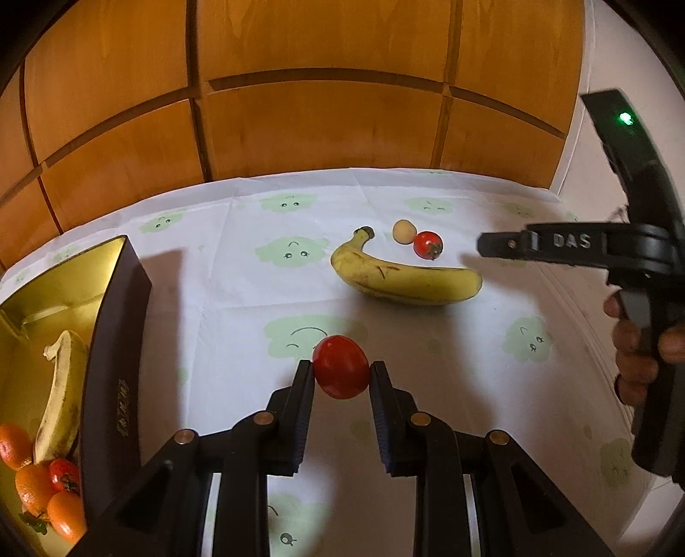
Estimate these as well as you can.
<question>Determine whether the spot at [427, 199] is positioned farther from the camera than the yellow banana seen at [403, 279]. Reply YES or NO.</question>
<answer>YES</answer>
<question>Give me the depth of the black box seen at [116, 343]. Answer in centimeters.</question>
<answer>Approximately 11.7 centimetres</answer>
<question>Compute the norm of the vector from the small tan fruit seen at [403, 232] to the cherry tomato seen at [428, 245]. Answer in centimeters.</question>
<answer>Approximately 3.0 centimetres</answer>
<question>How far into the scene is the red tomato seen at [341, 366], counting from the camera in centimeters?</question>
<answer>Approximately 11.5 centimetres</answer>
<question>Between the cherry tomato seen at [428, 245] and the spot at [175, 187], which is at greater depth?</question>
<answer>The spot at [175, 187]</answer>
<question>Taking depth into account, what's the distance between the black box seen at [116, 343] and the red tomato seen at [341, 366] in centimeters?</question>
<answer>Approximately 13.9 centimetres</answer>
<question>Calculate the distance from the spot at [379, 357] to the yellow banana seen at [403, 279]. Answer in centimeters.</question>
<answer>Approximately 5.6 centimetres</answer>
